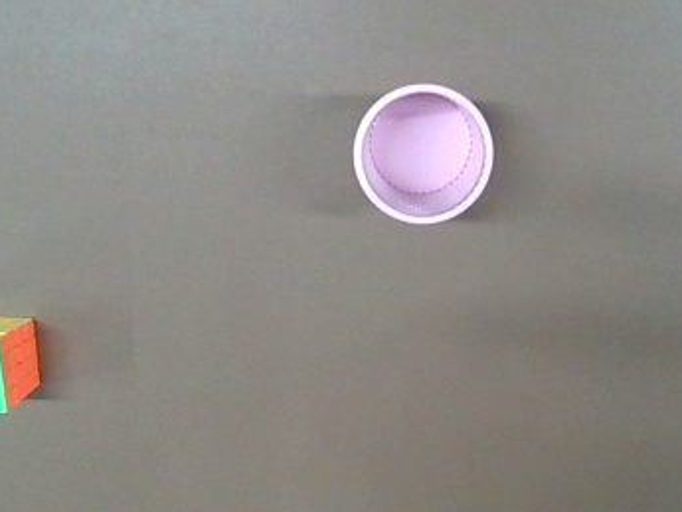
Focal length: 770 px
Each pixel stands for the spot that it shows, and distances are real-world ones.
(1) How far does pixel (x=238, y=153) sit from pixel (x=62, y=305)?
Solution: 0.195 metres.
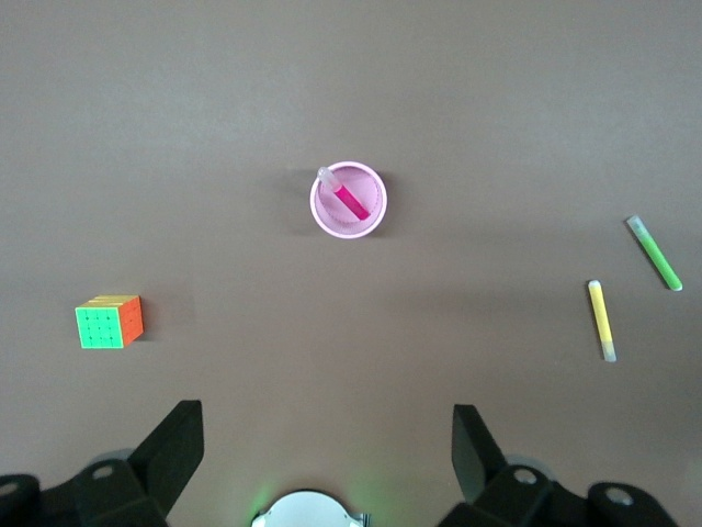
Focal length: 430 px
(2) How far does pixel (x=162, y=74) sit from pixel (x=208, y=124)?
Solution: 0.086 metres.
